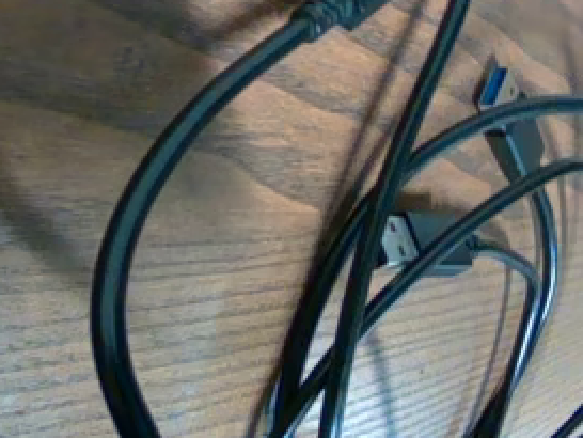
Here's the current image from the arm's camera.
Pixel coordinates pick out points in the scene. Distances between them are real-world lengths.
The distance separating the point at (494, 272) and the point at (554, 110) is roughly 53 millimetres.
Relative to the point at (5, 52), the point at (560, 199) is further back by 171 millimetres.
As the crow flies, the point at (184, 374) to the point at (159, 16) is 63 millimetres.
